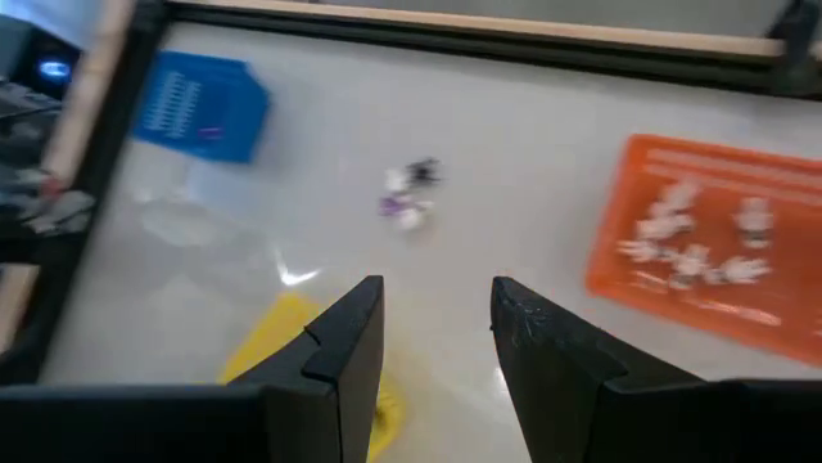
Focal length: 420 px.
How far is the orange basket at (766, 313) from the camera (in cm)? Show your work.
Actual size ~ 12.0 cm
Edges: (701, 327), (753, 152)
Size in the image = sqrt((753 - 701)**2 + (327 - 152)**2) = 183 px
Depth = focal length * actual size / size in the image = 420 * 12.0 / 183 = 27.5 cm
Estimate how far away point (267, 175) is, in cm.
47.8
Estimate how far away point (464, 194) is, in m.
0.379
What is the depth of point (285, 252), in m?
0.450
